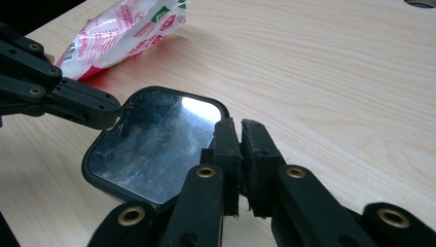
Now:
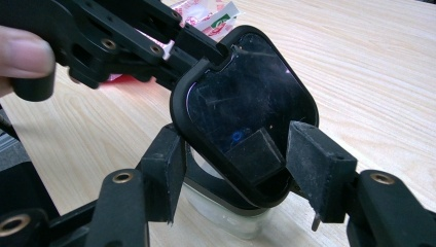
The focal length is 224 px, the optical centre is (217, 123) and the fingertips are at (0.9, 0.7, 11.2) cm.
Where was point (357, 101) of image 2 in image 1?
[315, 80]
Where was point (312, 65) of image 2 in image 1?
[270, 48]
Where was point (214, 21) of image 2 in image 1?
[153, 15]
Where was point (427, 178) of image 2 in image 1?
[382, 151]
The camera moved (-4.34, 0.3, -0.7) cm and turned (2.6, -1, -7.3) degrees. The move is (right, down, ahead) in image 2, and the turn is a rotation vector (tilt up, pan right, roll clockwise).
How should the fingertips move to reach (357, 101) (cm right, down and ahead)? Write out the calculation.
Match in image 1: (315, 80)
Lens distortion: small
With the camera's turn undone = (315, 80) rotated by (-2.6, 1, 7.3) degrees = (323, 103)
Shift in x = 323 - 357 = -34 px
Pixels from centre = 323 - 217 = 106 px
Depth = (focal length * move right - pixels from centre * move ahead) / shift = (224 * (-4.34) - 106 * (-0.7)) / (-34) = (-972.16 - (-74.2)) / (-34) = -897.96 / (-34) = 26.4 cm
Right of the camera = (x - centre x) * depth / focal length = (357 - 217) * 26.4 / 224 = 16.5 cm
Down from the camera = (y - centre y) * depth / focal length = (101 - 123) * 26.4 / 224 = -2.6 cm
Offset = (right, down, depth) - fingertips = (16.5, -2.6, 26.4) - (0.9, 0.7, 11.2) = (15.6, -3.3, 15.2) cm
Between the fingers? no
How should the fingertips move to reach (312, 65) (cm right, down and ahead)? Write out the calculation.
Match in image 1: (270, 48)
Lens distortion: small
With the camera's turn undone = (270, 48) rotated by (-2.6, 1, 7.3) degrees = (282, 66)
Shift in x = 282 - 312 = -30 px
Pixels from centre = 282 - 217 = 65 px
Depth = (focal length * move right - pixels from centre * move ahead) / shift = (224 * (-4.34) - 65 * (-0.7)) / (-30) = (-972.16 - (-45.5)) / (-30) = -926.66 / (-30) = 30.9 cm
Right of the camera = (x - centre x) * depth / focal length = (312 - 217) * 30.9 / 224 = 13.1 cm
Down from the camera = (y - centre y) * depth / focal length = (65 - 123) * 30.9 / 224 = -8.0 cm
Offset = (right, down, depth) - fingertips = (13.1, -8.0, 30.9) - (0.9, 0.7, 11.2) = (12.2, -8.7, 19.7) cm
Between the fingers? no
